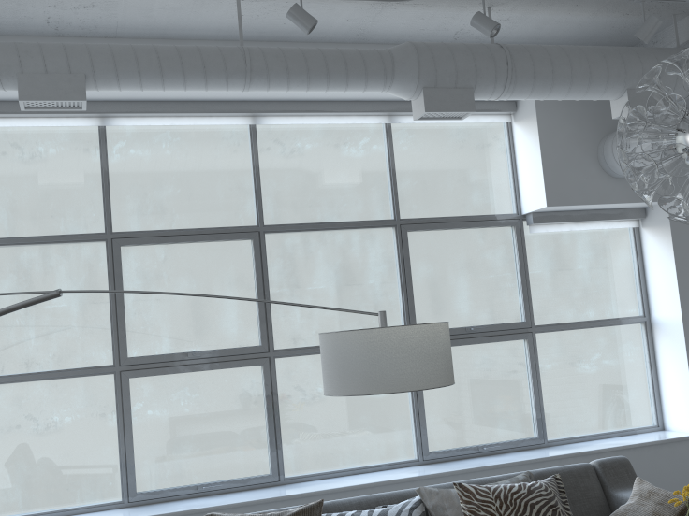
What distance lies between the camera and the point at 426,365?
2.55 m

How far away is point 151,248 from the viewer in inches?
798

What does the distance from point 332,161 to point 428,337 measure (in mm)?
22018

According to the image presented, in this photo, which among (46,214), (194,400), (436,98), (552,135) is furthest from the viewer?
(194,400)

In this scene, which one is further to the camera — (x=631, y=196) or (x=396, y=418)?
(x=396, y=418)

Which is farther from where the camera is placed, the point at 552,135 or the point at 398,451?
the point at 398,451

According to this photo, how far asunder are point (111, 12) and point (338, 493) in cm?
290

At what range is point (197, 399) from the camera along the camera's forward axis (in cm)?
1957

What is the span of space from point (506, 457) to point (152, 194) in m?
16.6

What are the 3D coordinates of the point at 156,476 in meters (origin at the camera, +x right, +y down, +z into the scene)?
(-4.09, 4.76, 18.06)

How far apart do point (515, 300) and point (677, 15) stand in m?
21.4

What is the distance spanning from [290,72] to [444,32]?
1287 millimetres

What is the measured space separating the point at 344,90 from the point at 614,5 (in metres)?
1.75

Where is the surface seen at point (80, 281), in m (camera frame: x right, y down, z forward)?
(-5.67, 0.51, 17.81)

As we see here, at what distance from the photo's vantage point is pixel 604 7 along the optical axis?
16.0 feet

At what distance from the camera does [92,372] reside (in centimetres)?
472

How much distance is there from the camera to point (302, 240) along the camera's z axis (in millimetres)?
22483

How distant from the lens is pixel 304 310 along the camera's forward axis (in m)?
22.8

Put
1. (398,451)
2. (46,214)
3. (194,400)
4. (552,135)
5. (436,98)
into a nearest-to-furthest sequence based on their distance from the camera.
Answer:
(436,98)
(552,135)
(46,214)
(194,400)
(398,451)

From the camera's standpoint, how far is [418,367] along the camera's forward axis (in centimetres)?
254

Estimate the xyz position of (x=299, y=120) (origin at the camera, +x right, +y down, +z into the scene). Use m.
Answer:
(-0.29, -0.87, 5.24)

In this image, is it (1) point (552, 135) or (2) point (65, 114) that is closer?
(2) point (65, 114)

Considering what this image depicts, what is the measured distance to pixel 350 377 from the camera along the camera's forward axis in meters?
2.56
